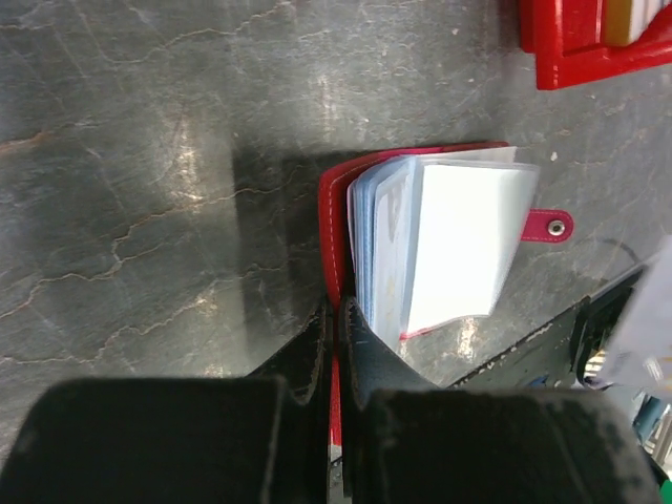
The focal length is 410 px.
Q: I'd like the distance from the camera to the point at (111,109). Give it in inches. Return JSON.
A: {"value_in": 4.5}
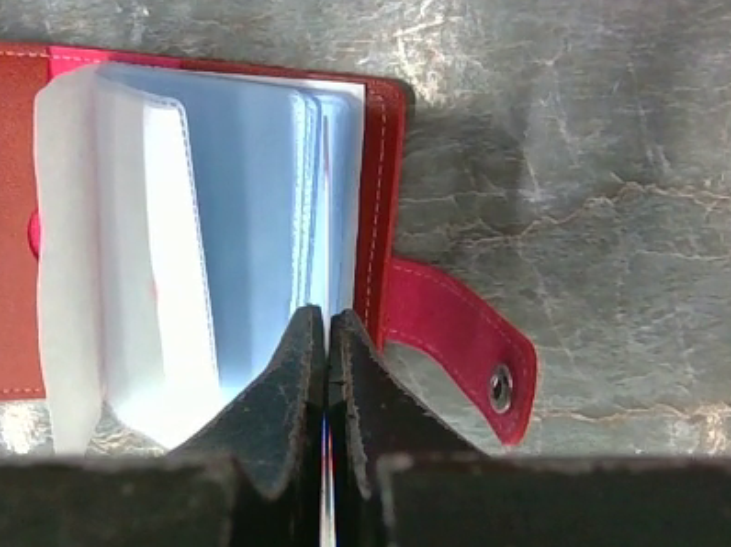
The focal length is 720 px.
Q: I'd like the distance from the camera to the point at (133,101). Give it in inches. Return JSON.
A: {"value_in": 7.2}
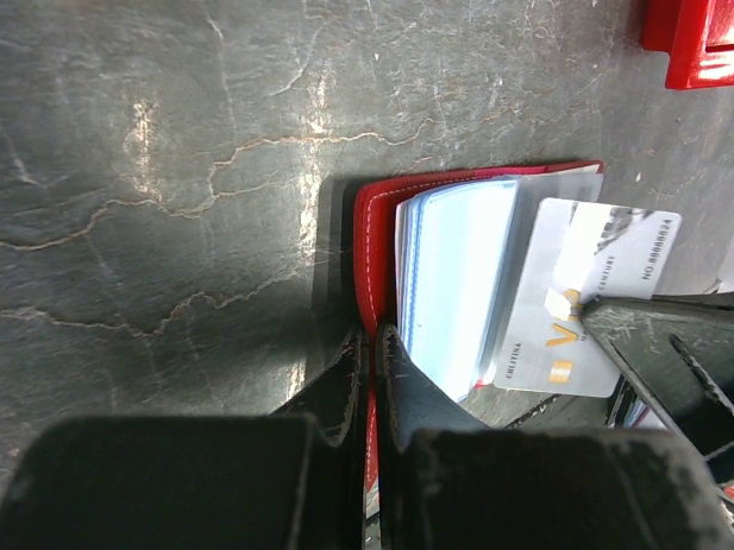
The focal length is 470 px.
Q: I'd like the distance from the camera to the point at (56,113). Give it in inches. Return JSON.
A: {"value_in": 3.1}
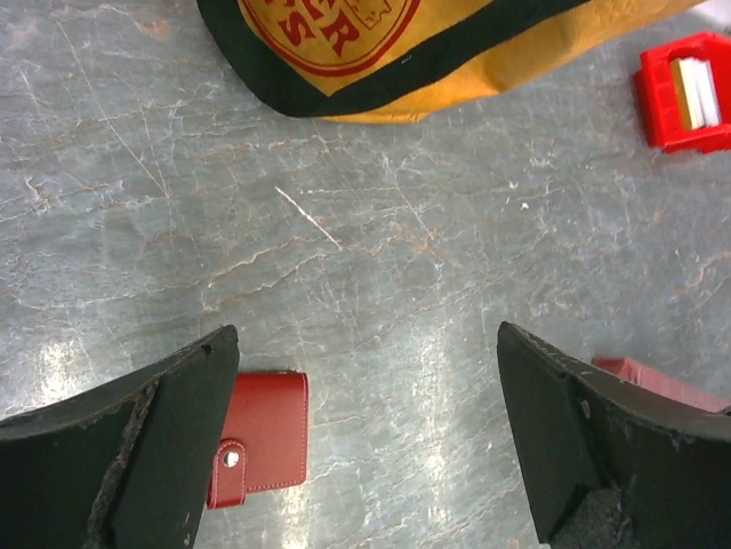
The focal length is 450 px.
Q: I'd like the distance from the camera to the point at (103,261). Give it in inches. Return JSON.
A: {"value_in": 10.9}
